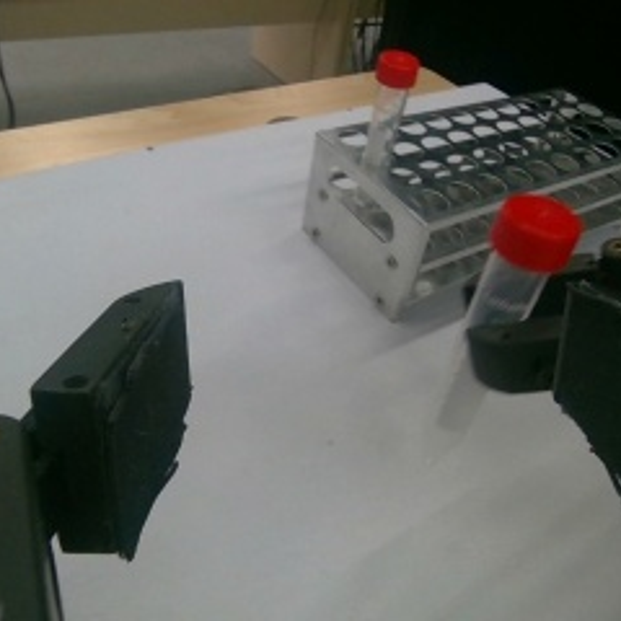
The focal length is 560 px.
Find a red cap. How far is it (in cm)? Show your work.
Position in the image: (539, 226)
Edge pixels: (501, 215), (570, 249)
Size in the image = √((570 − 501)² + (249 − 215)²) = 77 px
Actual size ≈ 1.9 cm
Depth = focal length × actual size / size in the image = 560 × 1.9 / 77 = 13.8 cm
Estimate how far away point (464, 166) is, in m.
0.341
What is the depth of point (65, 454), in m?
0.068
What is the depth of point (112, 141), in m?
0.475
